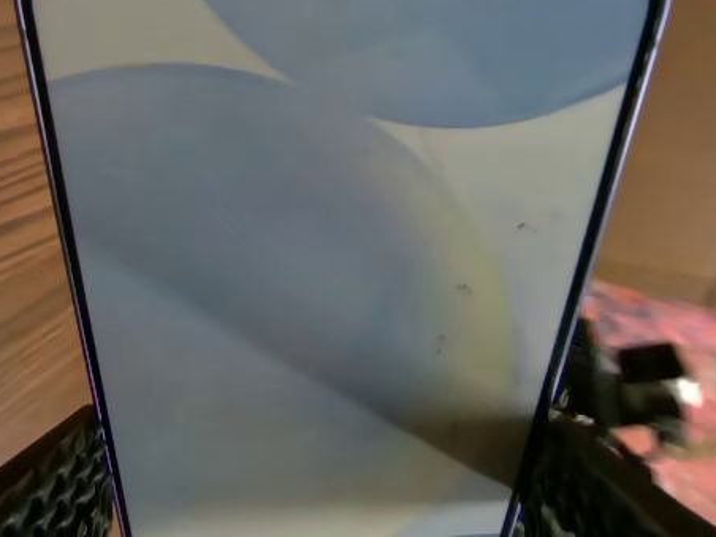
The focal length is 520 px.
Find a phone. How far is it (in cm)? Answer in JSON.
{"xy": [336, 132], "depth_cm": 6.8}
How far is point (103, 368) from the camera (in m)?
0.083
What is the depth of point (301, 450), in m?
0.090
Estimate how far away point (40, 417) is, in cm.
20.8
